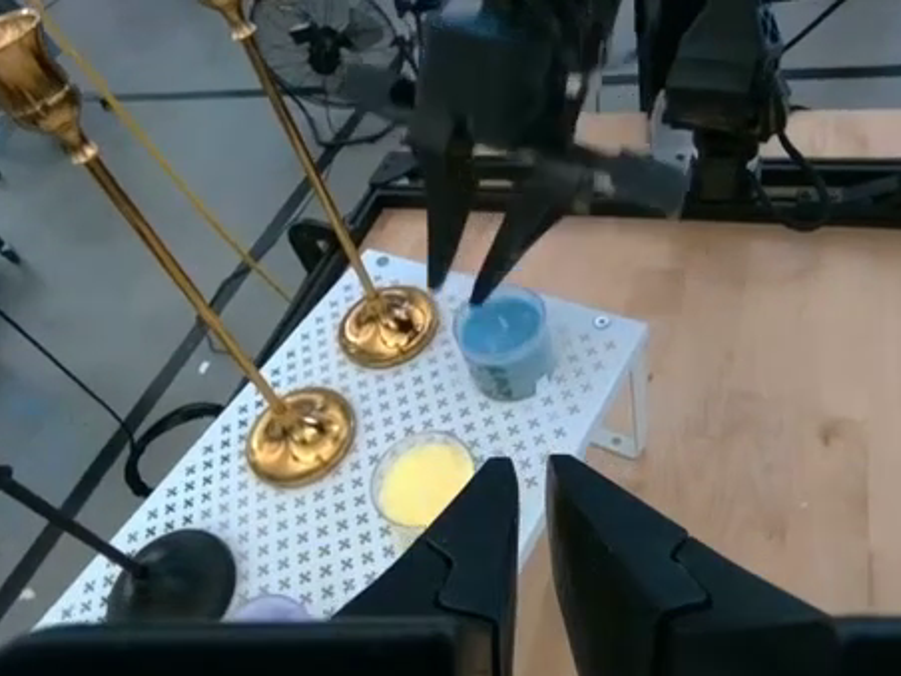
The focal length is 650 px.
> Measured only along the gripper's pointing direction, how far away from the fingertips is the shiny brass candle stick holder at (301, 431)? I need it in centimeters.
Roughly 23.7 centimeters ahead of the tips.
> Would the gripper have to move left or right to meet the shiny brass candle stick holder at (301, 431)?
Left, as far as I can tell.
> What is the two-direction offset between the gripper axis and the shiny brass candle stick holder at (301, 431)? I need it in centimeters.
Move the gripper 10.4 centimeters to the left and 10.6 centimeters down.
